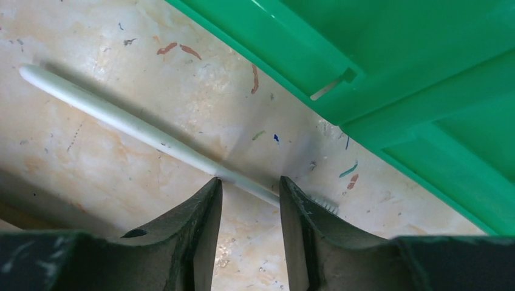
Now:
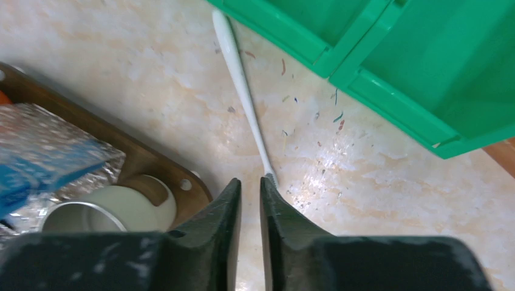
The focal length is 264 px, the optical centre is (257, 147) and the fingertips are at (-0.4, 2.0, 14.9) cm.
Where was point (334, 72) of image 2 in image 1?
[357, 119]
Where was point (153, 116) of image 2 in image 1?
[30, 151]
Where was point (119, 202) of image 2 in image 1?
out of view
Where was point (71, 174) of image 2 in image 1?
out of view
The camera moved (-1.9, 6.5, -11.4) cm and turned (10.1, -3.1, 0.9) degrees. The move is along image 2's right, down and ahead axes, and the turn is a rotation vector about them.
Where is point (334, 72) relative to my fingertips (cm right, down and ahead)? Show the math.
In image 1: (357, 119)
Lens distortion: small
Corrected for the turn = (357, 119) rotated by (-10.1, 3.1, -0.9) degrees = (373, 164)
Parallax in y = 164 - 72 = 92 px
Pixels from centre = 164 - 147 = 17 px
Depth = (focal length * move down - pixels from centre * move ahead) / parallax = (264 * 6.5 - 17 * (-11.4)) / 92 = (1716 - (-193.8)) / 92 = 1909.8 / 92 = 20.8 cm
Right of the camera = (x - centre x) * depth / focal length = (334 - 257) * 20.8 / 264 = 6.1 cm
Down from the camera = (y - centre y) * depth / focal length = (72 - 147) * 20.8 / 264 = -5.9 cm
Offset = (right, down, depth) - fingertips = (6.1, -5.9, 20.8) - (-0.4, 2.0, 14.9) = (6.5, -7.9, 5.9) cm
Is that point where the fingertips would close? no
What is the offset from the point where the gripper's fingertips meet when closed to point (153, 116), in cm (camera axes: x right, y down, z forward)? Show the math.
In image 1: (30, 151)
Lens distortion: small
Corrected for the turn = (30, 151) rotated by (-10.1, 3.1, -0.9) degrees = (50, 200)
Parallax in x = 50 - 153 = -103 px
Pixels from centre = 50 - 257 = -207 px
Depth = (focal length * move right - pixels from centre * move ahead) / parallax = (264 * (-1.9) - (-207) * (-11.4)) / (-103) = (-501.6 - 2359.8) / (-103) = -2861.4 / (-103) = 27.8 cm
Right of the camera: about -11.1 cm
Down from the camera: about -3.3 cm
Offset = (right, down, depth) - fingertips = (-11.1, -3.3, 27.8) - (-0.4, 2.0, 14.9) = (-10.7, -5.3, 12.9) cm
Is that point where the fingertips would close? no
